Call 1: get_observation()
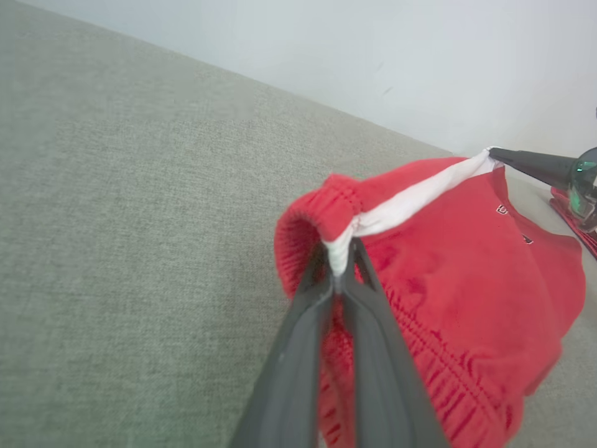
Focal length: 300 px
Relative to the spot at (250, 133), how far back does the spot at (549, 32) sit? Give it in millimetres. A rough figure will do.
234 mm
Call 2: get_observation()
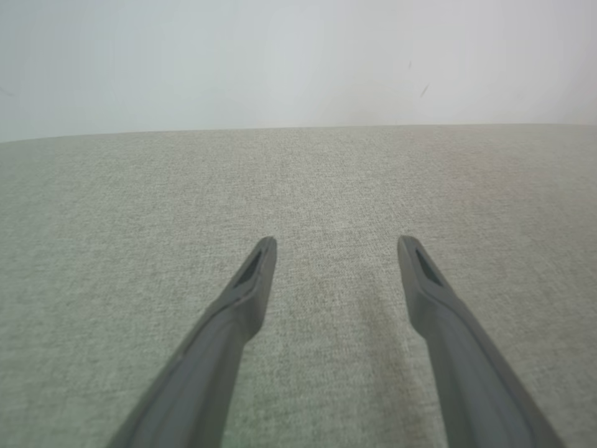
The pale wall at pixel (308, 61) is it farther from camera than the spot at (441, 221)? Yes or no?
yes
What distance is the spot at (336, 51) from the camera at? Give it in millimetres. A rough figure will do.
436 mm
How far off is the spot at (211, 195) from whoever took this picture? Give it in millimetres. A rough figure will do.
191 mm
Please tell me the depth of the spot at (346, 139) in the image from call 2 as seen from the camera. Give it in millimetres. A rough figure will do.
273 mm
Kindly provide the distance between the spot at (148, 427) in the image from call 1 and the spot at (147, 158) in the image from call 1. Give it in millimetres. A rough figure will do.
132 mm
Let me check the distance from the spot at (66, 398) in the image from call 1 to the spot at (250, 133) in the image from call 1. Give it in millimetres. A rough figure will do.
186 mm
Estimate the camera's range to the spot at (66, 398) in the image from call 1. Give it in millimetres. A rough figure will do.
100 mm
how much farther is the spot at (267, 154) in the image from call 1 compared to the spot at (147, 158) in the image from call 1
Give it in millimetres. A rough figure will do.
43 mm
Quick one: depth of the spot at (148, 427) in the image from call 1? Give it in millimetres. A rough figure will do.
102 mm
